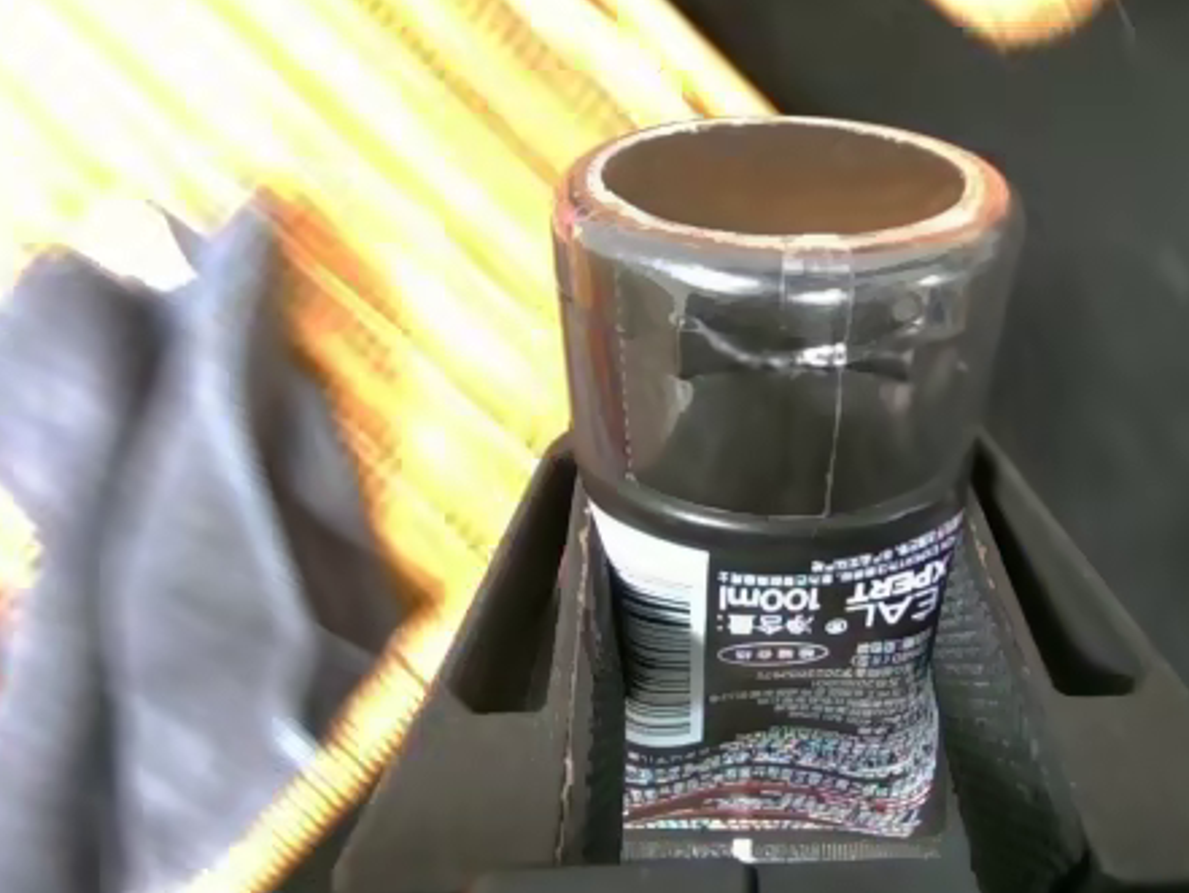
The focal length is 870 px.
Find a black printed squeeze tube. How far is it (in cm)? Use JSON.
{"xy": [785, 249], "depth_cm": 7.2}
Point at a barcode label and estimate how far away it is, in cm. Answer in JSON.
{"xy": [659, 567], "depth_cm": 9.1}
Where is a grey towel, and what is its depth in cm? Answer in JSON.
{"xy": [192, 635], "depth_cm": 20.4}
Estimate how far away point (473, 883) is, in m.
0.061
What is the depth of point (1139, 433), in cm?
23.9
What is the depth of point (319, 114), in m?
0.244
